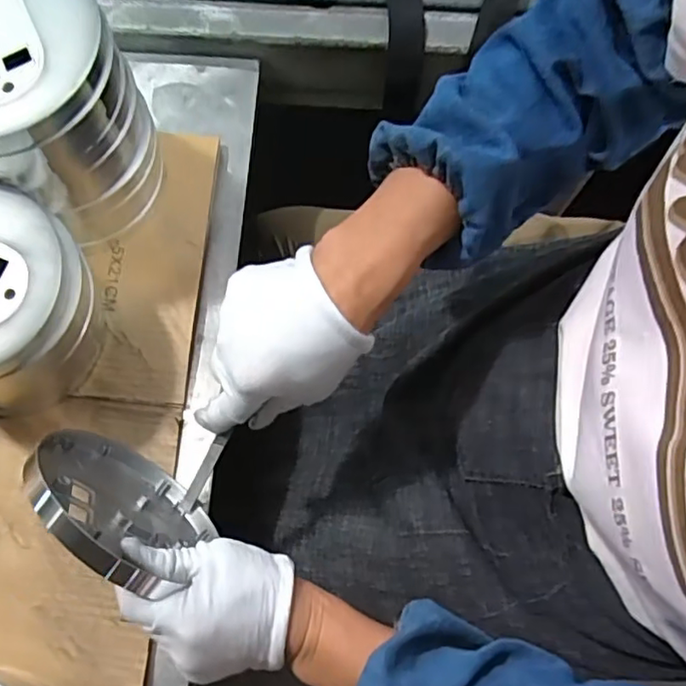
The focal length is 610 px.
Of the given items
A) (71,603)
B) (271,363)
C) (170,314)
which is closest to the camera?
(271,363)

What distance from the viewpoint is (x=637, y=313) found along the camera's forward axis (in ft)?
0.93

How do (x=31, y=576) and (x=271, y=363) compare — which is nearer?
(x=271, y=363)

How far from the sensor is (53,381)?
400 mm

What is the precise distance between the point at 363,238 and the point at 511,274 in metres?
0.18

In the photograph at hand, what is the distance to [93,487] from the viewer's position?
14.37 inches

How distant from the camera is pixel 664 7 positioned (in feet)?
1.04

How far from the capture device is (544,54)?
339 mm

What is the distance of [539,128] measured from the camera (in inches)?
13.70

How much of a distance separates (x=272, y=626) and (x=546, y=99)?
0.31 metres

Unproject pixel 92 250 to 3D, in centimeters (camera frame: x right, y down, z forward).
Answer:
(-19.9, -7.1, 46.1)

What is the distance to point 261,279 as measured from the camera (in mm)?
358

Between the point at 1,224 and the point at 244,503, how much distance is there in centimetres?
30.0

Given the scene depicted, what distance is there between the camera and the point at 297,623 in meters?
0.33

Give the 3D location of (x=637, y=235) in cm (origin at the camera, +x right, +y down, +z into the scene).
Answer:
(12.1, -4.3, 28.8)

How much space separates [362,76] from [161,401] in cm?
33.7

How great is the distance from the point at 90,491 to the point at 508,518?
268 mm

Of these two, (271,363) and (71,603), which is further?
(71,603)

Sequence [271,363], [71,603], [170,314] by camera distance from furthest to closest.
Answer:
[170,314] → [71,603] → [271,363]

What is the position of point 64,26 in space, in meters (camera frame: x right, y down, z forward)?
(-0.164, -0.181, 0.350)

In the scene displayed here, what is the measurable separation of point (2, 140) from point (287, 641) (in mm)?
333

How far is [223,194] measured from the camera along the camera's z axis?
507mm
